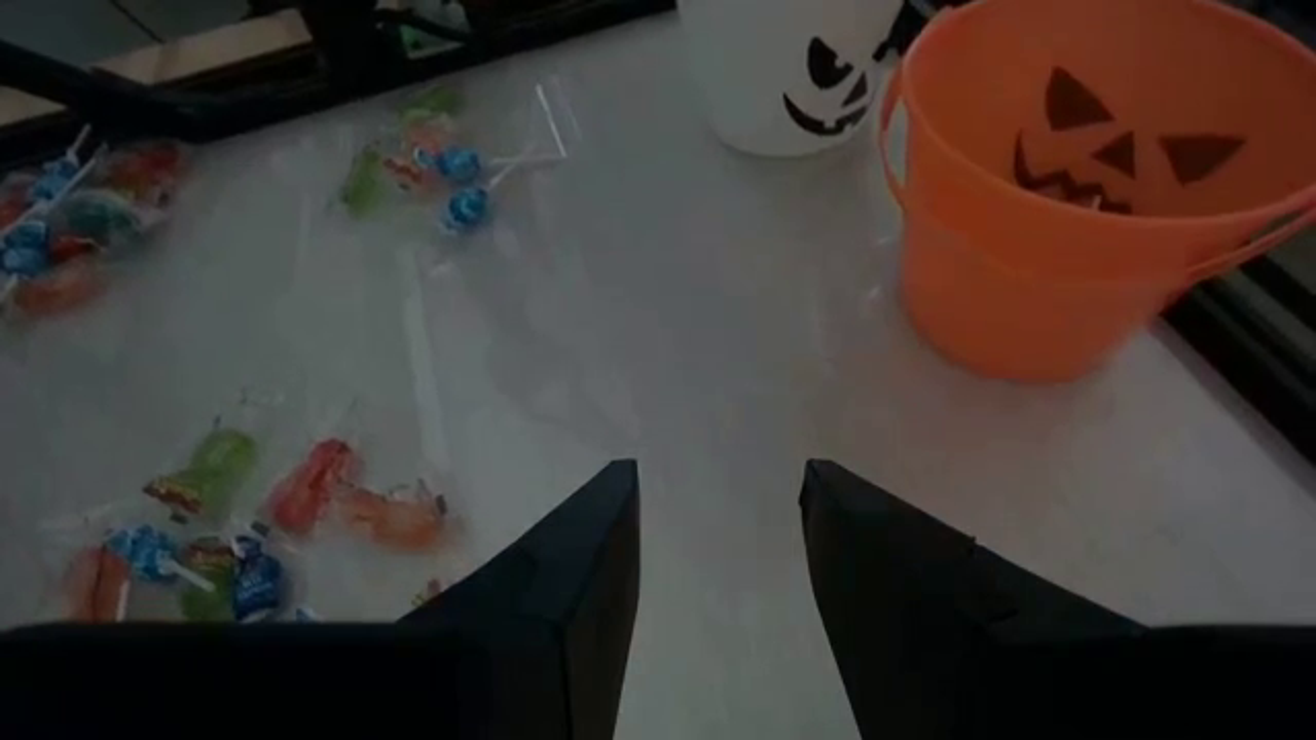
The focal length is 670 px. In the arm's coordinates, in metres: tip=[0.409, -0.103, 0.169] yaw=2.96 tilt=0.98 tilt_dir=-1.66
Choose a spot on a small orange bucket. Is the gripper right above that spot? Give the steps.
Small orange bucket: at (1113, 142)
Where the gripper would land: (755, 689)
Error right in the image ≈ 0.185 m
Error up in the image ≈ 0.221 m
Image right, in the arm's axes = (cos(yaw), sin(yaw)) = (cos(2.96), sin(2.96)) = (-0.984, 0.181)
Image up, in the arm's axes = (-sin(yaw), cos(yaw)) = (-0.181, -0.984)
Move = error right × image right + error up × image up = 0.185 × (-0.984, 0.181) + 0.221 × (-0.181, -0.984) = (-0.222, -0.184) m
Goal = tip + move = (0.409, -0.103) + (-0.222, -0.184) = (0.187, -0.287) m
Distance to move = √((-0.222)² + (-0.184)²) = 0.288 m
Lined up (within 0.02 m)? 0.288 ≥ 0.02, so no
